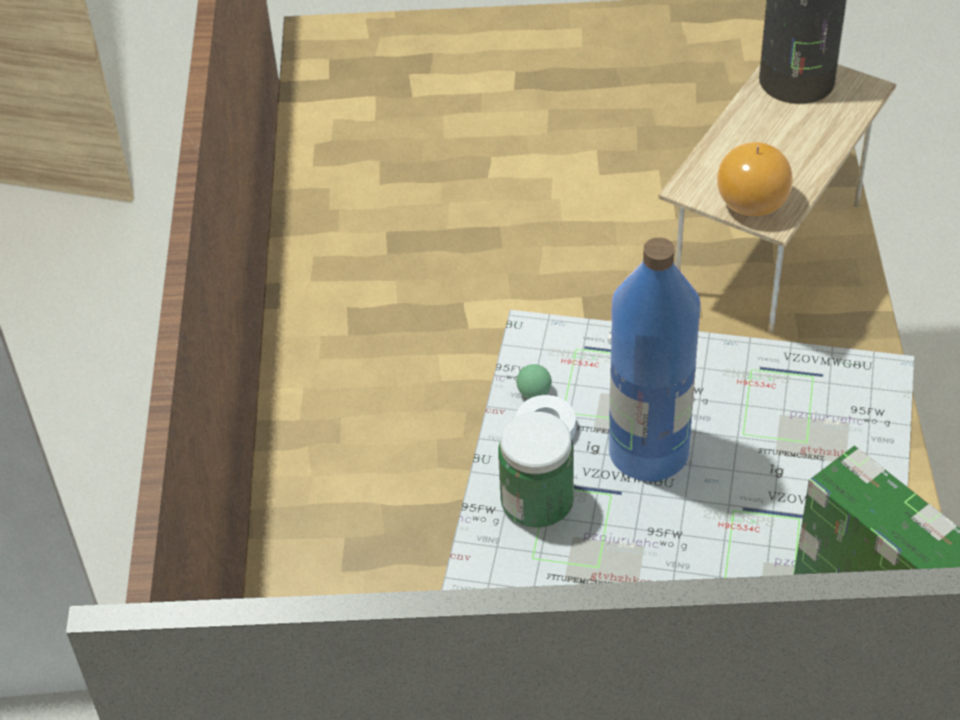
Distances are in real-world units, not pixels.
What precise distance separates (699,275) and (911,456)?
0.35m

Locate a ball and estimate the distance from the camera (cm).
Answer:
(534,381), 202.1 cm

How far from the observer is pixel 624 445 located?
1940mm

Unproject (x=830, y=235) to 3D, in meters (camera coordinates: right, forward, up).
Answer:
(0.421, 2.204, 0.150)

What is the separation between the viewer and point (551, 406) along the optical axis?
2018 mm

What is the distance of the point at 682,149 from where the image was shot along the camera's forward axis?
231.4cm

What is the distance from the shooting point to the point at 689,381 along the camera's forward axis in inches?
73.67

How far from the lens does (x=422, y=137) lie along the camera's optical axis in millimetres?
2347

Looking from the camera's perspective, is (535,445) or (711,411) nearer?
(535,445)

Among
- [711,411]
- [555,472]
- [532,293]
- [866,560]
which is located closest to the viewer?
[866,560]

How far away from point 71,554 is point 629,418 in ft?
3.46

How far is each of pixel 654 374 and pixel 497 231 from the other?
45.6cm

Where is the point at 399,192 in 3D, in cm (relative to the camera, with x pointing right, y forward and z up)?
(-10.0, 228.2, 20.8)

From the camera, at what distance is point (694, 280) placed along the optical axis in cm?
216.4

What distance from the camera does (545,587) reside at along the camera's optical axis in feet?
3.90

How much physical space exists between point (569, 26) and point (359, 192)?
41.4cm

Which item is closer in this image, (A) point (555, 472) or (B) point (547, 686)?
(B) point (547, 686)

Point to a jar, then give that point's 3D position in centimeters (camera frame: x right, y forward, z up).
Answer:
[536,469], at (5.7, 185.7, -11.1)

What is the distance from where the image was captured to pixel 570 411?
6.601ft
